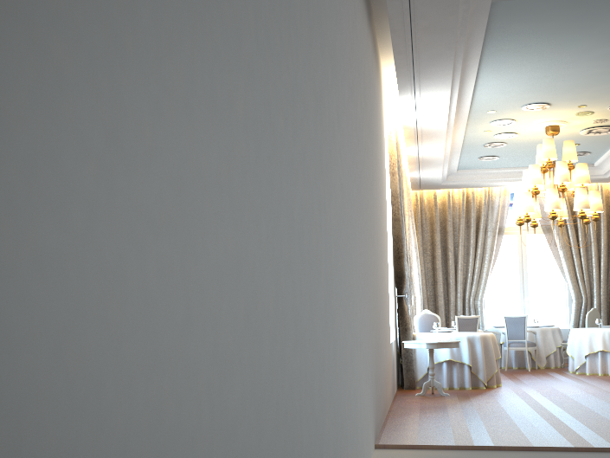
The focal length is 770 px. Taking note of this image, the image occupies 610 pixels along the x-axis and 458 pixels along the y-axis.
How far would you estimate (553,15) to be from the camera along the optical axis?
27.2 feet

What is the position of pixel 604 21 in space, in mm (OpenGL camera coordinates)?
(3289, 2282, -8495)

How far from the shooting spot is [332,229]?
13.9 feet

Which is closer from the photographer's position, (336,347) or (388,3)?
(336,347)

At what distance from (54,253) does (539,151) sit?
13.0 metres

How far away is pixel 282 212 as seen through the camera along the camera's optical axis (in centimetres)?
275

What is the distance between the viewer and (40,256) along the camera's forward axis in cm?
101

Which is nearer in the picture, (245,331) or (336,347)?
(245,331)

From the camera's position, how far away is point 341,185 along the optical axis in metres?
4.76

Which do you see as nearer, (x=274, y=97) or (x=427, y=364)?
(x=274, y=97)

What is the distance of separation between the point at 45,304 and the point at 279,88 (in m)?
1.87

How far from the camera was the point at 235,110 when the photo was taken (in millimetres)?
2109

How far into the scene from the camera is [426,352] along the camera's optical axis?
11.9 meters

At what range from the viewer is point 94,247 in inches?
46.3

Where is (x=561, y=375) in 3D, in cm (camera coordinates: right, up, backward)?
(468, -267, -1408)

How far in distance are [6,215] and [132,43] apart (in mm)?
538

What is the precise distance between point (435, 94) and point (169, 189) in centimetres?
915

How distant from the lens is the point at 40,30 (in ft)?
3.38

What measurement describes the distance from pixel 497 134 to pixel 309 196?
35.9ft

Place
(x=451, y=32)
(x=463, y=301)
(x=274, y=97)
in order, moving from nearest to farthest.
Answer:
(x=274, y=97) < (x=451, y=32) < (x=463, y=301)

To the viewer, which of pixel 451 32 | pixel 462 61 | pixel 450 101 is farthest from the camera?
pixel 450 101

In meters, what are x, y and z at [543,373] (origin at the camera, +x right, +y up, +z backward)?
(4.51, -2.73, -14.54)

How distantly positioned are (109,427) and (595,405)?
9308 mm
